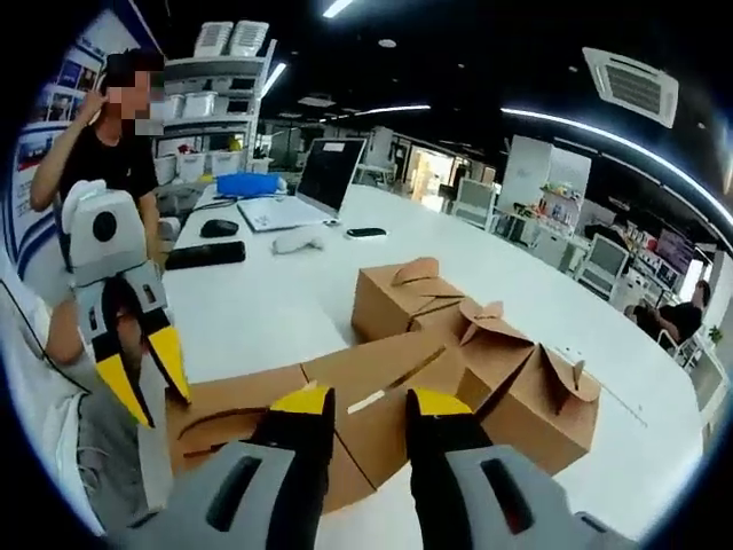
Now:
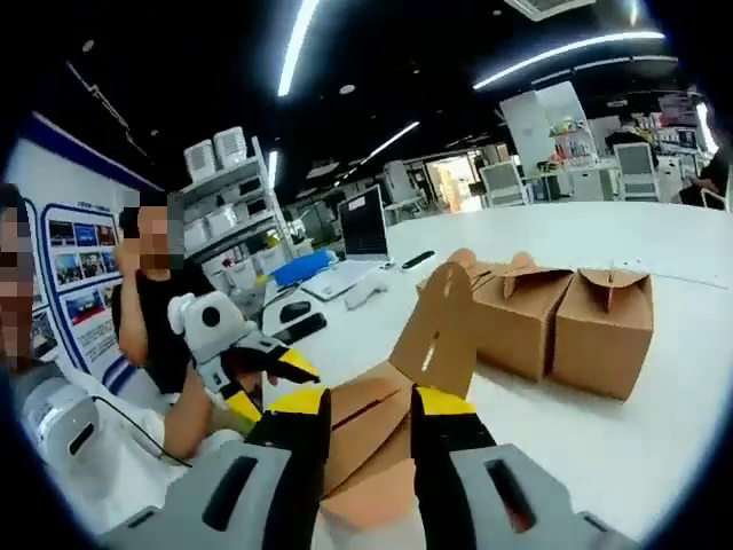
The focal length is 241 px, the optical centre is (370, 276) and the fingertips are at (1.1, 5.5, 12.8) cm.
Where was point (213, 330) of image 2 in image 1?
[102, 246]
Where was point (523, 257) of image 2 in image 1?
[496, 308]
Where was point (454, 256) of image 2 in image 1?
[418, 261]
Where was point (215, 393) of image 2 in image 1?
[87, 343]
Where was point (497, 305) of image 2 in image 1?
[451, 348]
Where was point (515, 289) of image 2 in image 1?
[474, 337]
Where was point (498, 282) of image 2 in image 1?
[458, 319]
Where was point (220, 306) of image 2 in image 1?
[120, 215]
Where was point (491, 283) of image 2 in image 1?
[448, 313]
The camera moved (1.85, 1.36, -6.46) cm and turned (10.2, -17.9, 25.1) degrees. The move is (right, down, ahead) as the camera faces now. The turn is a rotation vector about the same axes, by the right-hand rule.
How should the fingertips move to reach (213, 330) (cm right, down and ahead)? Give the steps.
In image 1: (102, 246)
Lens distortion: too large to triangulate
Estimated depth ≈ 19.9 cm
Right of the camera ≈ -15.6 cm
Down from the camera ≈ 5.4 cm
From the fingertips = (right, down, depth) - fingertips = (-15.6, 5.4, 19.9) - (1.1, 5.5, 12.8) = (-16.7, -0.1, 7.1) cm
Between the fingers? no
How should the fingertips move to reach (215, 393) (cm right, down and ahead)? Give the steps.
In image 1: (87, 343)
Lens distortion: too large to triangulate
Estimated depth ≈ 17.4 cm
Right of the camera ≈ -14.7 cm
Down from the camera ≈ 11.1 cm
From the fingertips = (right, down, depth) - fingertips = (-14.7, 11.1, 17.4) - (1.1, 5.5, 12.8) = (-15.8, 5.6, 4.6) cm
Between the fingers? no
